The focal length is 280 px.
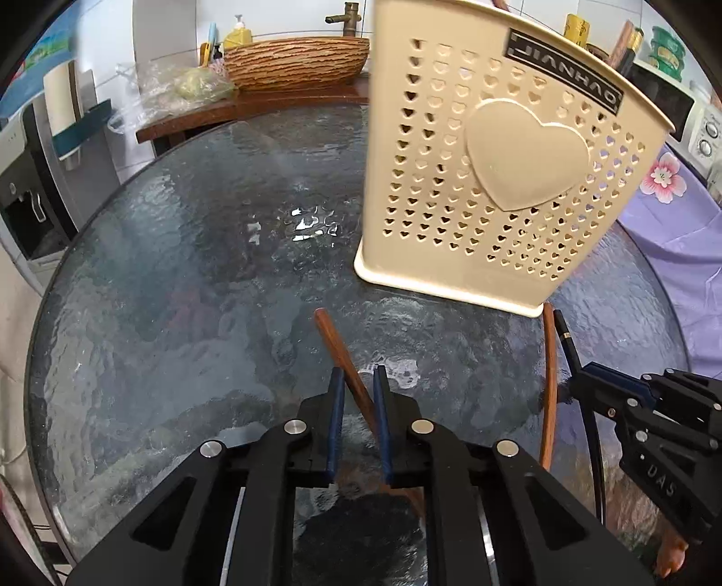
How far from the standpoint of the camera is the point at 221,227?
195 millimetres

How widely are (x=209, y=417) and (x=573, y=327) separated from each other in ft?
0.800

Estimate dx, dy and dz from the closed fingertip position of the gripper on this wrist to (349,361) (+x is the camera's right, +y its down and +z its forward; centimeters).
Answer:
(-0.5, -0.5, 0.7)

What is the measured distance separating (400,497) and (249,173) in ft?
0.974

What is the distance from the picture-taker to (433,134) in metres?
0.090

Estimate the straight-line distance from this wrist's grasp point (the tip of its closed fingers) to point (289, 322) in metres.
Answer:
0.050

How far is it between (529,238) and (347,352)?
0.111m

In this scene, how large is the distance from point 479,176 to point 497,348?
0.326ft

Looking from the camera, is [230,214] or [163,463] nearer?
[163,463]

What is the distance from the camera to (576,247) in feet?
0.366

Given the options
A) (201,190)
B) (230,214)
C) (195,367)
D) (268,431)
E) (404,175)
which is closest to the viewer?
(268,431)

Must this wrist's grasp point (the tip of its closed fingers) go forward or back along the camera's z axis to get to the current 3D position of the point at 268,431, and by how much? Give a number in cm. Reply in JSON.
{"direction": "back", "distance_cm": 5.4}

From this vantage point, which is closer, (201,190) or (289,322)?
(289,322)

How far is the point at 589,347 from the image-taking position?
0.154 m

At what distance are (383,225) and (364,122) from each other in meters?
0.335

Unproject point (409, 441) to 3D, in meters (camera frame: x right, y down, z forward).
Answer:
(0.015, 0.041, 0.075)

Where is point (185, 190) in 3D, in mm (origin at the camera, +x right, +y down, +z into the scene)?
(-183, -118, 229)

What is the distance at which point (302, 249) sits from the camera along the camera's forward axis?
185 mm

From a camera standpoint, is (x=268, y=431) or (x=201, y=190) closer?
(x=268, y=431)

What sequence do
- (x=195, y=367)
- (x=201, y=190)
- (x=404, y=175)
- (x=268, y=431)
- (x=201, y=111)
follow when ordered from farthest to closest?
(x=201, y=111) > (x=201, y=190) > (x=195, y=367) > (x=404, y=175) > (x=268, y=431)

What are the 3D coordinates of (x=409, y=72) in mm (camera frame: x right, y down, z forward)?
(17, -80, 70)

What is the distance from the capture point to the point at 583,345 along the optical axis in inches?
6.09

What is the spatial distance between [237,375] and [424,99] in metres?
0.150

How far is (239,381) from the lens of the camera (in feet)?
0.419

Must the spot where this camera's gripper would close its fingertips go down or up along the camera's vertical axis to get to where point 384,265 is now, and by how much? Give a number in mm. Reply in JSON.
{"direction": "up", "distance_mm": 57}

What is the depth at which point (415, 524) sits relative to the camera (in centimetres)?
9.4

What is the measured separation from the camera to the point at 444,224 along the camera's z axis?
0.126 metres
